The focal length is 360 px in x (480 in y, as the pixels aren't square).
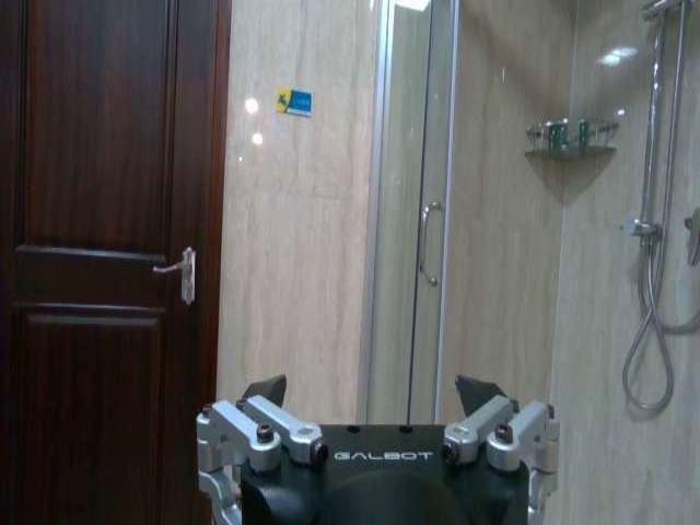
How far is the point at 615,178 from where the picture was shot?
1.324 m

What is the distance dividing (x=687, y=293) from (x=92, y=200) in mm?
1931

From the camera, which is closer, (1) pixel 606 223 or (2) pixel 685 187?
(2) pixel 685 187

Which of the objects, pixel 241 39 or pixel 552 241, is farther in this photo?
pixel 552 241

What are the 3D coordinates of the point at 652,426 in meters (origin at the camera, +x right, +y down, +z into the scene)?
(1.000, 0.407, 1.151)

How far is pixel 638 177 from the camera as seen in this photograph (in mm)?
1248

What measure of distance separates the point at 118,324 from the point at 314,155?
0.799 meters

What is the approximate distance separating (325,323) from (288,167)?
0.432m

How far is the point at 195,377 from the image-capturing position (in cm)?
114.5

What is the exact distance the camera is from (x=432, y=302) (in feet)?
2.950

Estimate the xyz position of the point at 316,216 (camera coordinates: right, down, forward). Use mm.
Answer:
(-131, -131, 1249)

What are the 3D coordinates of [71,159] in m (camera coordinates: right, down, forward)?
(-0.924, -0.258, 1.133)

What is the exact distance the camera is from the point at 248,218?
1.188 m

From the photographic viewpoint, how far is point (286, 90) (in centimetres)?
121.4

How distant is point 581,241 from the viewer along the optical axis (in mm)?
1445

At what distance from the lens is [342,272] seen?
4.197 feet

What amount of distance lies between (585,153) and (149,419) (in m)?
1.834

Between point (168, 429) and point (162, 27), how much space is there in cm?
104.4

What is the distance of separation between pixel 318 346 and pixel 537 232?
3.290 ft

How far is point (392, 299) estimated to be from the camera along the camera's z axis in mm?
1309
